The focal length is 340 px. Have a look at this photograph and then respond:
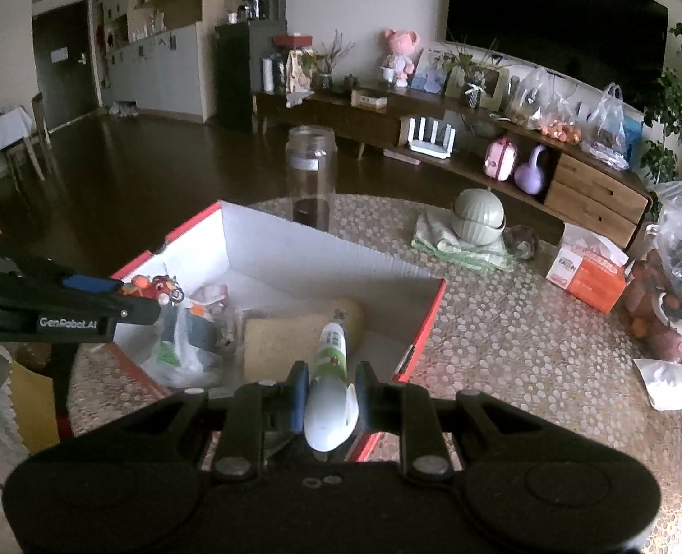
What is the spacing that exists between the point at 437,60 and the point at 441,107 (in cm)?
34.3

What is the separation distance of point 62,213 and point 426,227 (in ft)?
7.38

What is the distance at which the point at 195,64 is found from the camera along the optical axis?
90.50 inches

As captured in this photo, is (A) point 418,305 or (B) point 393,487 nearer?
(B) point 393,487

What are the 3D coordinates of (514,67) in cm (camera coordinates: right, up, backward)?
(93.7, 113.5, -138.0)

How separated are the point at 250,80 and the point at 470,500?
2.61 metres

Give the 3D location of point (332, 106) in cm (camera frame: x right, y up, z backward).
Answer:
(-4.7, 104.3, -187.8)

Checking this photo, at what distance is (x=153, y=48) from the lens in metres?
2.46

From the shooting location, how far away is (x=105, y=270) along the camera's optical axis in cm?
123.8

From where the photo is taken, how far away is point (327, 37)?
6.353ft

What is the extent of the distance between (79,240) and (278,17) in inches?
81.22

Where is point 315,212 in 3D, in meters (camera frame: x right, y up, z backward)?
(-0.034, 0.087, -0.444)

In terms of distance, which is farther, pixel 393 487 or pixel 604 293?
pixel 604 293

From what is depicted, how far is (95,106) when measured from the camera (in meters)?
3.52

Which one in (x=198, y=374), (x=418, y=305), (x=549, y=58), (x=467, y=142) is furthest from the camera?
(x=467, y=142)

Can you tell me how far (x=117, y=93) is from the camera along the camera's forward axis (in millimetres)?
3290

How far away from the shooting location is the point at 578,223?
1341mm

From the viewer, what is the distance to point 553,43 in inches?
44.17

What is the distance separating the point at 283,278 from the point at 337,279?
3.06 inches

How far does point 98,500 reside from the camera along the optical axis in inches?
1.40

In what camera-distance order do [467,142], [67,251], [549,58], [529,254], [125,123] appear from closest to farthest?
[529,254] → [549,58] → [67,251] → [467,142] → [125,123]

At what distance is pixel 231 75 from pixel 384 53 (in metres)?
1.19

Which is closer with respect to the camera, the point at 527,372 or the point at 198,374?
the point at 198,374
